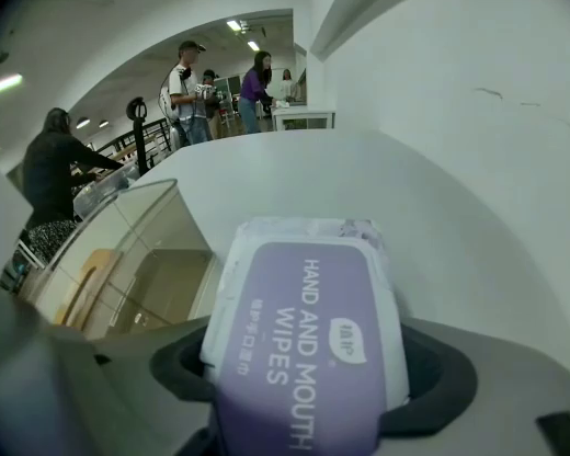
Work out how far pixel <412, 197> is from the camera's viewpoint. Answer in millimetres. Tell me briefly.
The camera is separated from pixel <412, 197> by 250 mm.
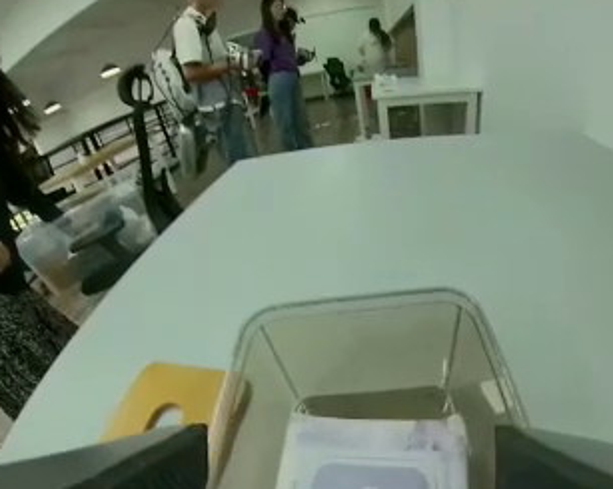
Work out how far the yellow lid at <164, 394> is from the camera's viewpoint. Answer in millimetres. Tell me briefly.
The camera is separated from the yellow lid at <164, 394> by 252 mm.
